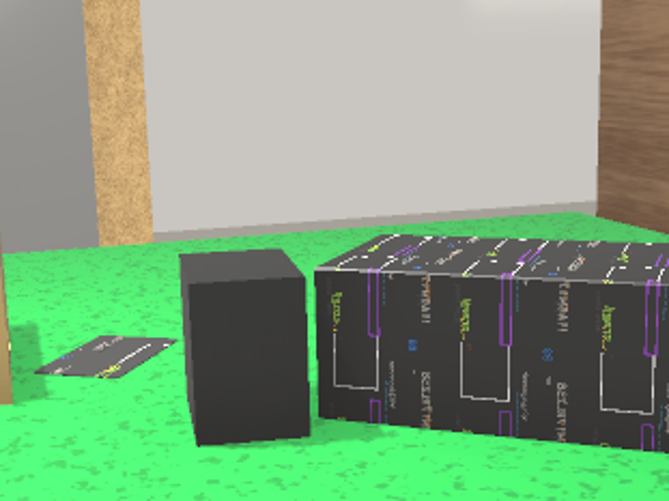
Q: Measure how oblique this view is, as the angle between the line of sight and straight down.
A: 80 degrees.
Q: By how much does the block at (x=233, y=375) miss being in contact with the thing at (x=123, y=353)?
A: 56 mm.
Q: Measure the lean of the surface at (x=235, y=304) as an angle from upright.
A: 0 degrees.
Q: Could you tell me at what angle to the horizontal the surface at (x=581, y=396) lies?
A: 90 degrees.
